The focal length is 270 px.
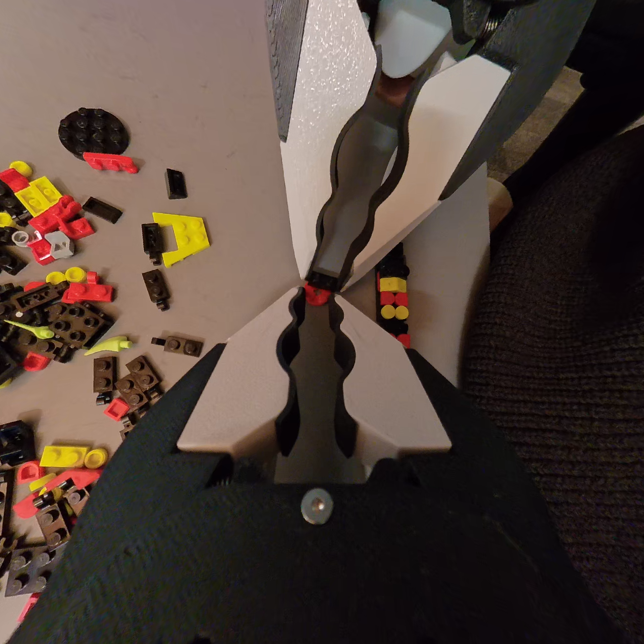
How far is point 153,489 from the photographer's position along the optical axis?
0.056 metres

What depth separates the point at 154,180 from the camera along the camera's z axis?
153 millimetres

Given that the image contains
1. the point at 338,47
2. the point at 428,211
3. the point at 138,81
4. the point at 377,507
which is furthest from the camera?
the point at 138,81

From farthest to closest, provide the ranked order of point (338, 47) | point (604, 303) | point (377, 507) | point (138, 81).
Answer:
point (138, 81) > point (604, 303) > point (338, 47) > point (377, 507)

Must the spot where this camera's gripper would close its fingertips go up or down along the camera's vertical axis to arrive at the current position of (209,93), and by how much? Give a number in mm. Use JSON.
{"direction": "up", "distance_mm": 130}

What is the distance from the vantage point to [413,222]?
0.117 metres

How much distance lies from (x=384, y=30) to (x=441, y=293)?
0.127 m

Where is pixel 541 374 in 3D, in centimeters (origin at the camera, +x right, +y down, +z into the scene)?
(11.0, 2.6, 13.5)

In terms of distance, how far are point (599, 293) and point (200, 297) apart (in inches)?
8.17

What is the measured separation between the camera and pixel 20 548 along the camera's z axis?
0.363 ft

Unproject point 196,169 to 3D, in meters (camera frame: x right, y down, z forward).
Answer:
(-0.074, -0.089, 0.159)

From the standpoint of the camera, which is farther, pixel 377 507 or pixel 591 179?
pixel 591 179

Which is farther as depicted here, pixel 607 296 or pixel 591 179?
pixel 591 179

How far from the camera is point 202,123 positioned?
16.5 cm

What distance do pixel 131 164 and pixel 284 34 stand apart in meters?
0.111

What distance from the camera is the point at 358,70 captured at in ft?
0.289

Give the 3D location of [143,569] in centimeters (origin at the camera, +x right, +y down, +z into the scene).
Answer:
(-2.8, 3.9, 4.3)

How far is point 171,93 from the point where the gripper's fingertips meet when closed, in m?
0.156

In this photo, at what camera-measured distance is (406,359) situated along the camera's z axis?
9.0 centimetres

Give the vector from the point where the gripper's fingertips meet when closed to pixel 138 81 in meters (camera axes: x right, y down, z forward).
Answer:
(-0.111, -0.130, 0.010)

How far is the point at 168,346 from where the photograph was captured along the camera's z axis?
0.433ft

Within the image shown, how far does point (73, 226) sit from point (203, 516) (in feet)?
0.517

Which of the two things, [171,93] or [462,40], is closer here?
[462,40]

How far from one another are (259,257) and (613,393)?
179mm

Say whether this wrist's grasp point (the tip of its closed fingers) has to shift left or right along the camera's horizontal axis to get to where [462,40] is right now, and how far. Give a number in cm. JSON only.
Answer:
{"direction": "right", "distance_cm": 4.5}

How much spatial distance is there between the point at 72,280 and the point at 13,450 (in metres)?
0.076

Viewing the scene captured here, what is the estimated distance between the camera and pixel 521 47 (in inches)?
3.22
